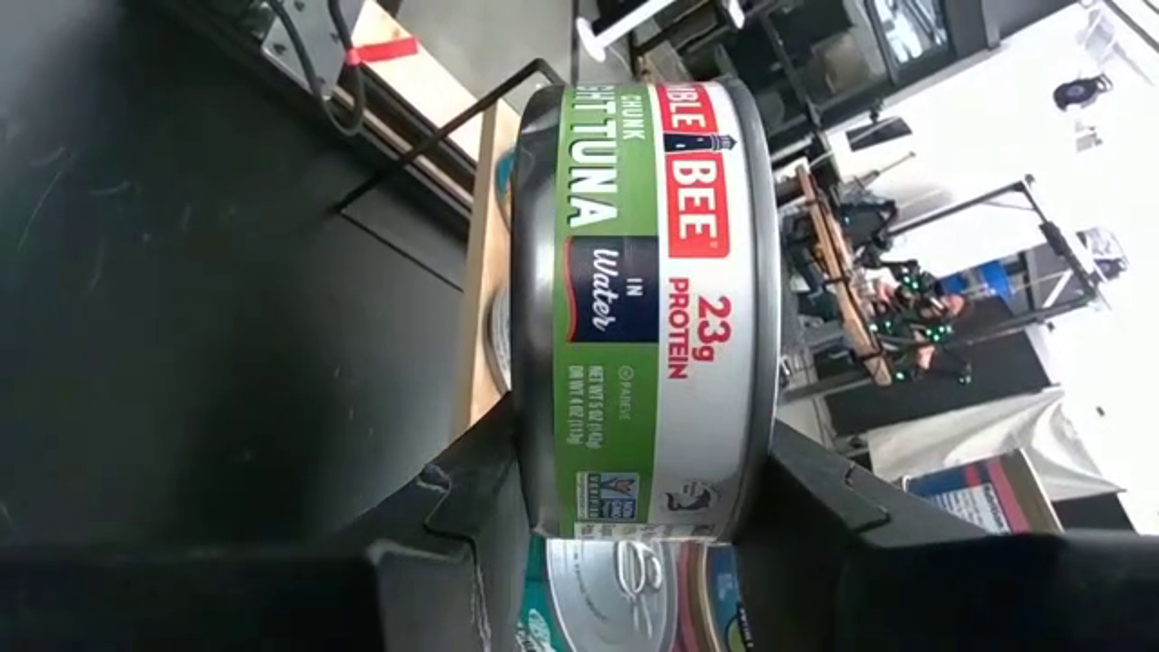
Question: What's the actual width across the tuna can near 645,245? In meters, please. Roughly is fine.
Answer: 0.03

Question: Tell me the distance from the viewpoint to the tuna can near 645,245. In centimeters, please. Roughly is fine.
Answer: 7

